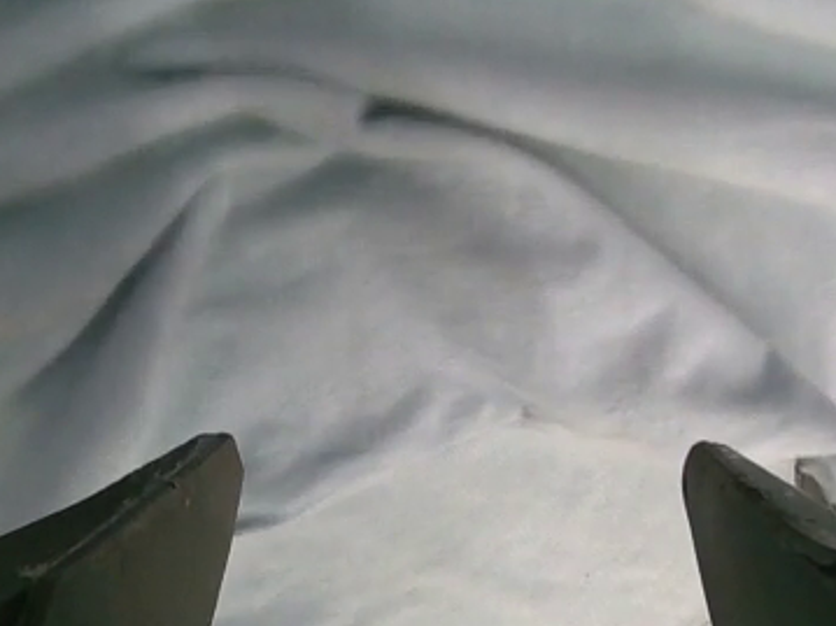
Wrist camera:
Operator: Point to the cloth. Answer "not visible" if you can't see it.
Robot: column 469, row 238
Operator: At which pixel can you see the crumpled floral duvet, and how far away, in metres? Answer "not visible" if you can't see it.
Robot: not visible
